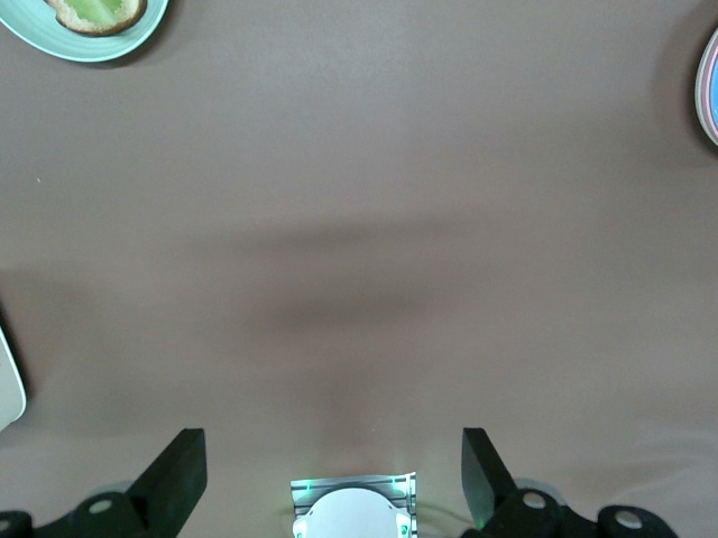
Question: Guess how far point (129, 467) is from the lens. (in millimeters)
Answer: 655 millimeters.

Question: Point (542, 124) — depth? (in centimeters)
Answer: 51.1 centimeters.

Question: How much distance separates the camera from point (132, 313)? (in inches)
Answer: 22.4 inches.

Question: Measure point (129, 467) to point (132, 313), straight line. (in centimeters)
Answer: 26.3 centimeters.

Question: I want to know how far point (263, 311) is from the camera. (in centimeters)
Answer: 57.5 centimeters.

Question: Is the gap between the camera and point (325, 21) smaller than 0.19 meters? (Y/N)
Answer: N.

